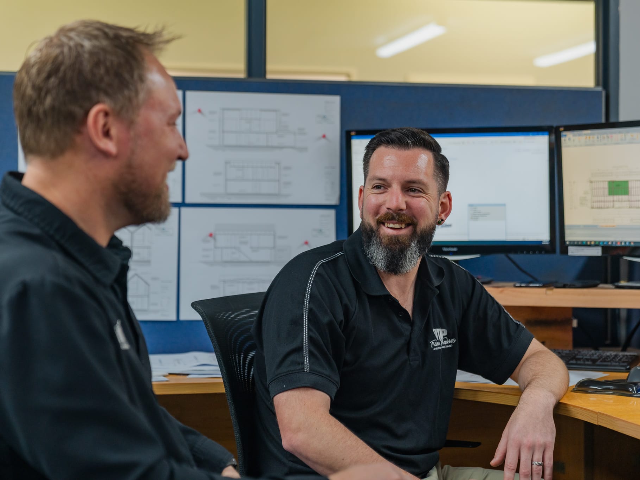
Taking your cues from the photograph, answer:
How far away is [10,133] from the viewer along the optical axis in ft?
6.48

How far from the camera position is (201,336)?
2.06 meters

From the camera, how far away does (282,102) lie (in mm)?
2072

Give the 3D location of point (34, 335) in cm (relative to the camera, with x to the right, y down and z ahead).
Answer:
(-24, 8, 54)

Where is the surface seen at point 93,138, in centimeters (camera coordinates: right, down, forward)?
(-23, -10, 66)

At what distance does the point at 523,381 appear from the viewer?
141 cm

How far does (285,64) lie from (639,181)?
124 cm

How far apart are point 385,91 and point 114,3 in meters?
1.22

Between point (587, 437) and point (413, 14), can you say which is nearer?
point (587, 437)

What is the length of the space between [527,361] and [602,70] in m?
1.26

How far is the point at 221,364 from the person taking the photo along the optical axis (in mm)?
1329

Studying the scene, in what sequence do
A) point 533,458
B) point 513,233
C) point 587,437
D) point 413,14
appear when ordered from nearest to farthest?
point 533,458, point 587,437, point 513,233, point 413,14

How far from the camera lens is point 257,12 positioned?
2.10 metres

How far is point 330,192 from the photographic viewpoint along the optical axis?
6.82 ft

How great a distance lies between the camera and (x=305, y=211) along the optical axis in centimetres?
207

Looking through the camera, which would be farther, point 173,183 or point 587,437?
point 173,183

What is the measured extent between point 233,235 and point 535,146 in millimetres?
957

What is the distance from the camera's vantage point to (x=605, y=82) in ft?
7.26

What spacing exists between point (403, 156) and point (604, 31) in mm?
1224

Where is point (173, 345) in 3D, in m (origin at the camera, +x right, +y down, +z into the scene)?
(-0.46, 0.33, 2.04)

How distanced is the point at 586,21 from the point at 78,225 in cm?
220

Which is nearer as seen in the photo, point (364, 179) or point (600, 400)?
point (600, 400)

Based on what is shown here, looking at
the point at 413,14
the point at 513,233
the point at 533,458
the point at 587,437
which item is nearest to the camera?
the point at 533,458
